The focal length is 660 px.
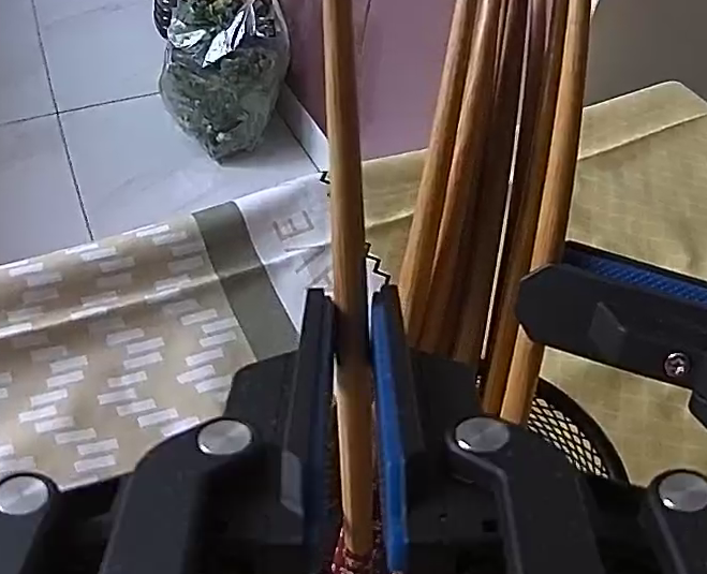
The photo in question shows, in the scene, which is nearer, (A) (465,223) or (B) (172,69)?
(A) (465,223)

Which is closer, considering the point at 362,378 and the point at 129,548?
the point at 129,548

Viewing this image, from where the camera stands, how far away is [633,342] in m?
0.125

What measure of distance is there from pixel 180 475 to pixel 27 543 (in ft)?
0.069

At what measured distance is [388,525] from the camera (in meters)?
0.078

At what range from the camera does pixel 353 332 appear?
0.122 metres

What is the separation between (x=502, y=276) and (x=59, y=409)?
187 mm

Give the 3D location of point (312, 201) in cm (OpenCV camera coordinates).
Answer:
(-2.1, -4.4, 33.5)

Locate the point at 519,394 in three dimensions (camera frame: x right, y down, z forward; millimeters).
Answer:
(41, 28, 161)

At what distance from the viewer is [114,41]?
5.243 ft

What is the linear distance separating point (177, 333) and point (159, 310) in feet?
0.046

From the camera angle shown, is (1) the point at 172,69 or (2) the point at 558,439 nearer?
(2) the point at 558,439

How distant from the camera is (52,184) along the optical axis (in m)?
1.273

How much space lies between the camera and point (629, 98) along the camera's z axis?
1.529 feet

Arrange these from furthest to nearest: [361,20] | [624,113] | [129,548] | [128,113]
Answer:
[128,113] > [361,20] > [624,113] > [129,548]

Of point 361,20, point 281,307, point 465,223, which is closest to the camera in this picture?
point 465,223

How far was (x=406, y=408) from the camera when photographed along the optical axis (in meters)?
0.092

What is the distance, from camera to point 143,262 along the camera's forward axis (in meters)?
0.294

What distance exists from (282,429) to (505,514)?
0.106 ft

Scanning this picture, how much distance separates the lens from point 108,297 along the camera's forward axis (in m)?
0.283

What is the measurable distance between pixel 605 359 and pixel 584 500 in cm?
6.4

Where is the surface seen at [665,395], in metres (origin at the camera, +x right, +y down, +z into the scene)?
(0.154, 0.060, 0.303)
